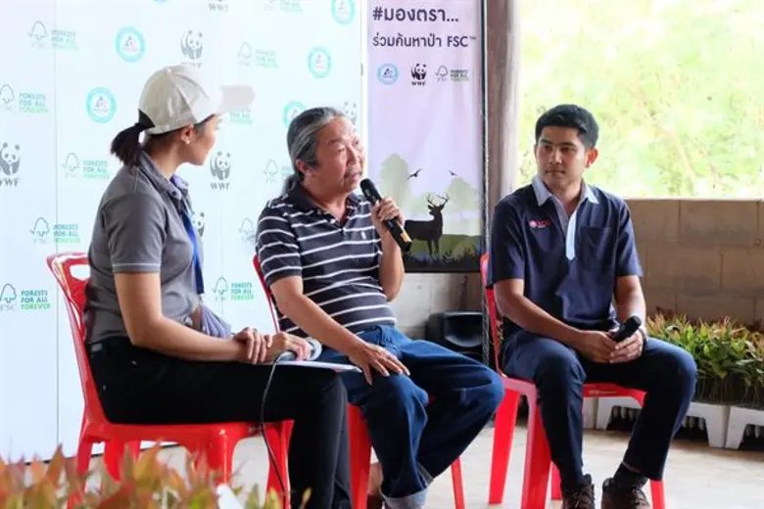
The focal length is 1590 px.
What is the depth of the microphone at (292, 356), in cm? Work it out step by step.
Opposite edges: (279, 363), (316, 339)
Actual span parallel to the image plane: about 10.4 cm
Span in pixels = sqrt((316 - 279)^2 + (363 - 339)^2) = 44 px
Depth = focal length * actual span / span in pixels = 1590 * 10.4 / 44 = 375.8 cm
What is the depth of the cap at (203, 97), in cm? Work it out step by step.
Opposite edges: (143, 130), (254, 97)
Actual span parallel to the image plane: about 27.6 cm
Span in pixels = sqrt((254 - 143)^2 + (130 - 97)^2) = 116 px
Depth = focal length * actual span / span in pixels = 1590 * 27.6 / 116 = 378.3 cm
